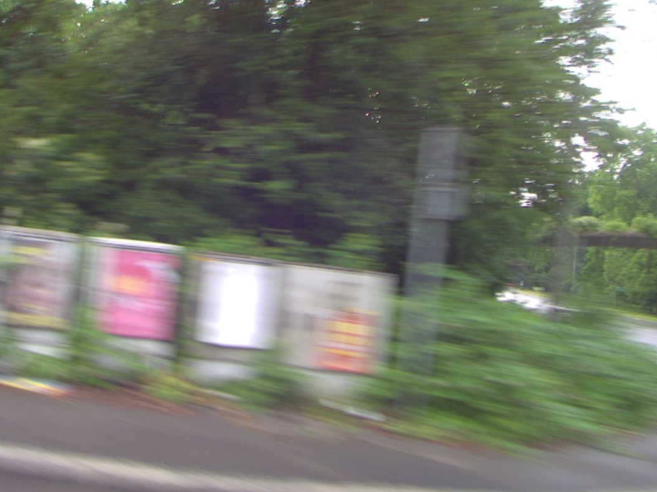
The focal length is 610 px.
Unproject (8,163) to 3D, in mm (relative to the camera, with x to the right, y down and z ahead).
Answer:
(-5200, -1312, 9403)

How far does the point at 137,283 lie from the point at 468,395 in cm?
369

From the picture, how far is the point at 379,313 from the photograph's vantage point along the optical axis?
677 centimetres

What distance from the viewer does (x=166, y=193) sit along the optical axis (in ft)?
37.7

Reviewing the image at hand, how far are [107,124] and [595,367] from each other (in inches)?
389

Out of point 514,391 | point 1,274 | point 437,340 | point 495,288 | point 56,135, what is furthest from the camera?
point 495,288

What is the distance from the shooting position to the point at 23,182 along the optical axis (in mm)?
8717

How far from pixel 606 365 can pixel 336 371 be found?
417cm

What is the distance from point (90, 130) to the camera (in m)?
13.0

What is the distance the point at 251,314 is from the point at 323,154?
18.0 ft

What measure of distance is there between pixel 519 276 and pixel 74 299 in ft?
111

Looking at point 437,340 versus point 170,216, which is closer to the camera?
point 437,340

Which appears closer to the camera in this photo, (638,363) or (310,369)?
(310,369)

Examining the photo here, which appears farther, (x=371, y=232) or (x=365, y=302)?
(x=371, y=232)

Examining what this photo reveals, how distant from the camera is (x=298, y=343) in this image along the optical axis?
6.57m

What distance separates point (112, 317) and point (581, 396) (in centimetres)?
583

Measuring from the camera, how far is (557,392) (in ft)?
24.8

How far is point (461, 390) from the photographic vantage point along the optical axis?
273 inches

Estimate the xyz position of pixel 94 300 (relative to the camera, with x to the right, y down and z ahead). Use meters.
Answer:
(-2.37, 0.54, 5.94)

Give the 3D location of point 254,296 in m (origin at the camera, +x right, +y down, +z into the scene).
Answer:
(-0.80, 0.52, 6.42)

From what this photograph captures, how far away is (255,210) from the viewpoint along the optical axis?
1119cm

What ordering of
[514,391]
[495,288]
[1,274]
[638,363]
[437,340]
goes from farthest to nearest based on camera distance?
[495,288] → [638,363] → [437,340] → [514,391] → [1,274]

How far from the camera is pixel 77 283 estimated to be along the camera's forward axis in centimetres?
615
